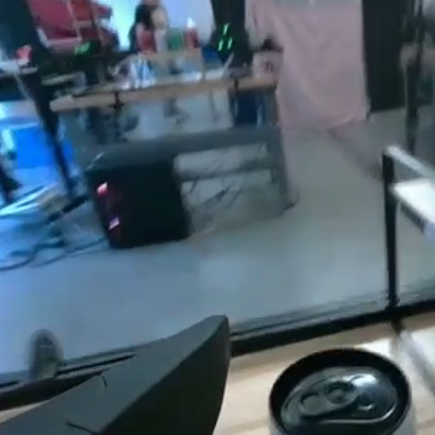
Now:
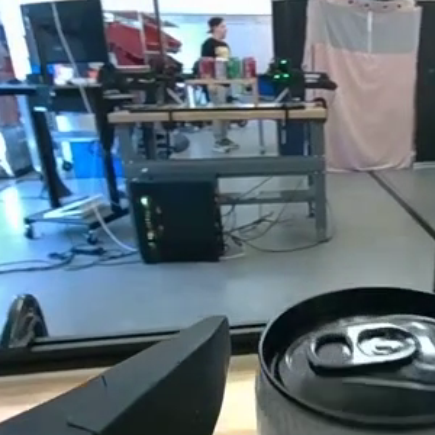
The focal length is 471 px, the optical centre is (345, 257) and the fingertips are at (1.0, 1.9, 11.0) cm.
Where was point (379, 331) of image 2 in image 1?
[337, 384]
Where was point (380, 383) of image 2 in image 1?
[339, 422]
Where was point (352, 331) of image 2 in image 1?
[322, 387]
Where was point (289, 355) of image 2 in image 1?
[286, 408]
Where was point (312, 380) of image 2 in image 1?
[301, 426]
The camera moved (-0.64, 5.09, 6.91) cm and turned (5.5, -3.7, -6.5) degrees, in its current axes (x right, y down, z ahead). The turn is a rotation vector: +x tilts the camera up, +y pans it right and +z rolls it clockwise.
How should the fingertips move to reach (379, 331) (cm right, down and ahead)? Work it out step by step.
In image 1: (337, 384)
Lens distortion: small
Without the rotation = (337, 384) rotated by (-5.5, 3.7, 6.5) degrees = (350, 434)
Disparity in y = 434 − 331 = 103 px
Pixels from centre = 434 − 257 = 177 px
Depth = (focal length × move down − pixels from centre × move ahead) / disparity = (471 × 5.09 − 177 × 6.91) / 103 = (2397.39 − 1223.07) / 103 = 1174.32 / 103 = 11.4 cm
Right of the camera = (x − centre x) × depth / focal length = (379 − 345) × 11.4 / 471 = 0.8 cm
Down from the camera = (y − centre y) × depth / focal length = (331 − 257) × 11.4 / 471 = 1.8 cm
From the fingertips = (right, down, depth) − fingertips = (0.8, 1.8, 11.4) − (1.0, 1.9, 11.0) = (-0.2, -0.1, 0.4) cm
If I closed now, would that point be between the fingertips? maybe
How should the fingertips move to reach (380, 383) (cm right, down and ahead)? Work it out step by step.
In image 1: (339, 422)
Lens distortion: small
Without the rotation = (339, 422) rotated by (-5.5, 3.7, 6.5) degrees = (348, 475)
Disparity in y = 475 − 383 = 92 px
Pixels from centre = 475 − 257 = 218 px
Depth = (focal length × move down − pixels from centre × move ahead) / disparity = (471 × 5.09 − 218 × 6.91) / 92 = (2397.39 − 1506.38) / 92 = 891.01 / 92 = 9.7 cm
Right of the camera = (x − centre x) × depth / focal length = (380 − 345) × 9.7 / 471 = 0.7 cm
Down from the camera = (y − centre y) × depth / focal length = (383 − 257) × 9.7 / 471 = 2.6 cm
From the fingertips = (right, down, depth) − fingertips = (0.7, 2.6, 9.7) − (1.0, 1.9, 11.0) = (-0.3, 0.7, -1.3) cm
If I closed now, would that point be between the fingertips? yes
